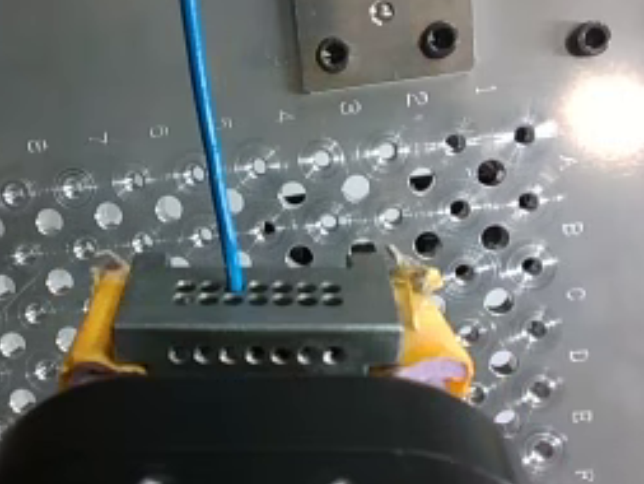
[request] Does the gap between the lens and pixel [128, 294] exceed 20 cm?
[A] No
[B] Yes
[reply] [A]
[request] Let me know the depth of pixel [535, 243].
[A] 25.8 cm
[B] 37.7 cm
[reply] [A]
[request] camera to pixel [334, 44] distance pls
[A] 41.5 cm
[B] 13.4 cm
[C] 23.6 cm
[reply] [C]
[request] What's the camera depth reading for pixel [14, 261]?
[A] 38.0 cm
[B] 25.8 cm
[reply] [B]
[request] Find the depth of pixel [535, 299].
[A] 26.1 cm
[B] 14.5 cm
[reply] [A]
[request] For pixel [95, 34] and pixel [85, 426], which is farther from the camera?
[A] pixel [85, 426]
[B] pixel [95, 34]
[reply] [B]
[request] Distance between pixel [334, 44] and pixel [85, 426] please
[A] 25.7 cm
[B] 37.0 cm
[C] 17.8 cm
[reply] [C]
[request] Tell me how far it is between pixel [535, 299] and pixel [95, 34].
[A] 16.7 cm
[B] 26.4 cm
[C] 10.6 cm
[reply] [A]
